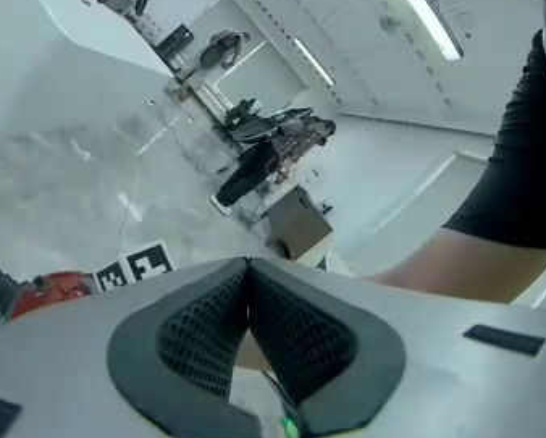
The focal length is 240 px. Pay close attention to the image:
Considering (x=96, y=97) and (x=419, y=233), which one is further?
(x=419, y=233)

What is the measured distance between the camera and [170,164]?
215.8 centimetres

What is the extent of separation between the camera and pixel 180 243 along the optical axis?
1596 millimetres

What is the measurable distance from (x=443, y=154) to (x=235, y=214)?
8.707 ft

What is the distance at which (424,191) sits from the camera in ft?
8.84

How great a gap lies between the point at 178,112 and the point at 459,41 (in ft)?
12.58

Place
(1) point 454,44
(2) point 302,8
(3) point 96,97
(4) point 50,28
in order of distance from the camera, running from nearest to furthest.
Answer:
(4) point 50,28
(3) point 96,97
(1) point 454,44
(2) point 302,8

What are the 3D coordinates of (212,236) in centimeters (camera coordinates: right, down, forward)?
(-50.3, 16.1, 206.9)

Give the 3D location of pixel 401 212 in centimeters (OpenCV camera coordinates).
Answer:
(148.5, -1.8, 277.2)

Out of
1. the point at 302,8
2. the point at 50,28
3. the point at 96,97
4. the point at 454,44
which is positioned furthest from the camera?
the point at 302,8

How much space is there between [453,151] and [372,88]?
2048 millimetres

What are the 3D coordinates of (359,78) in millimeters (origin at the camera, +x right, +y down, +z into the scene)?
(1704, -2524, 3973)

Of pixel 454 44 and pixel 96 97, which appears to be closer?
pixel 96 97

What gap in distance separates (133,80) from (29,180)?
2.886ft

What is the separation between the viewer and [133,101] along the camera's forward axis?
1.51 m

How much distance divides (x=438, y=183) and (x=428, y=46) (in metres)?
1.55

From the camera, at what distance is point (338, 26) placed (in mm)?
3039

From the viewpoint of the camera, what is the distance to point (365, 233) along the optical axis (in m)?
2.91

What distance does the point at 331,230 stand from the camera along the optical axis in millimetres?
3232

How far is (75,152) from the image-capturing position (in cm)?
107.4

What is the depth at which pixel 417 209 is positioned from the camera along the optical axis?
2.63 m

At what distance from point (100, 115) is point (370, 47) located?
3.61m

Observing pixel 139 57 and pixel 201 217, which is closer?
pixel 139 57
